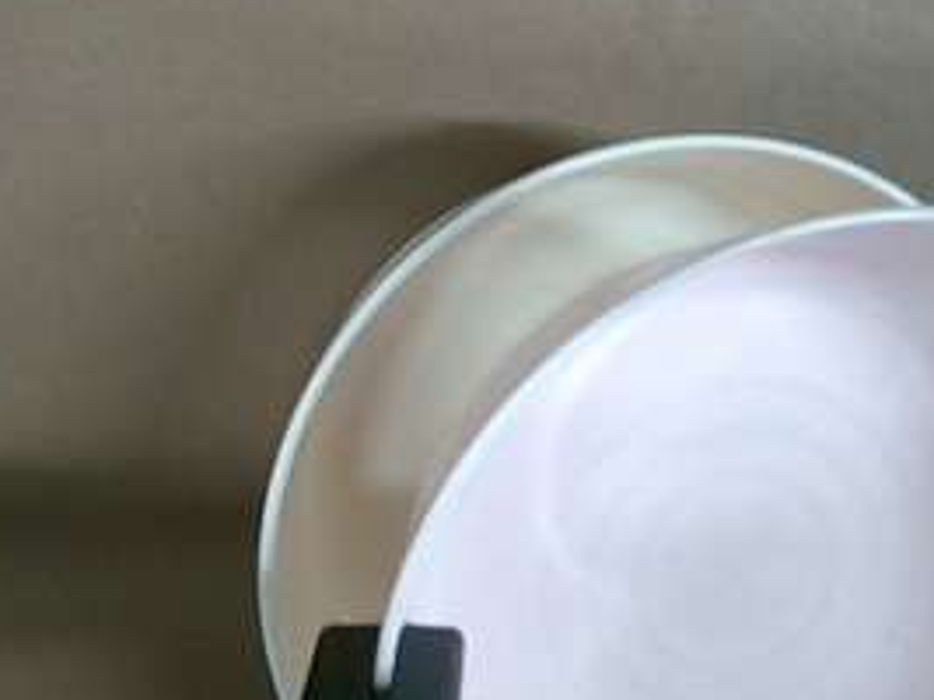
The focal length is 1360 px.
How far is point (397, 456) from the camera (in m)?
0.205
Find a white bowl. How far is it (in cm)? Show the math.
Position in the image: (446, 379)
Edges: (259, 550), (761, 141)
Size in pixels = sqrt((761 - 259)**2 + (550 - 141)**2) = 648 px
Real size ~ 9.6 cm
Distance from the camera = focal length * real size / size in pixels = 1360 * 9.6 / 648 = 20.1 cm
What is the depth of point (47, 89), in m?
0.202
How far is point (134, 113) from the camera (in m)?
0.205
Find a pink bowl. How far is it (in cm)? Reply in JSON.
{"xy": [918, 568], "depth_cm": 18.2}
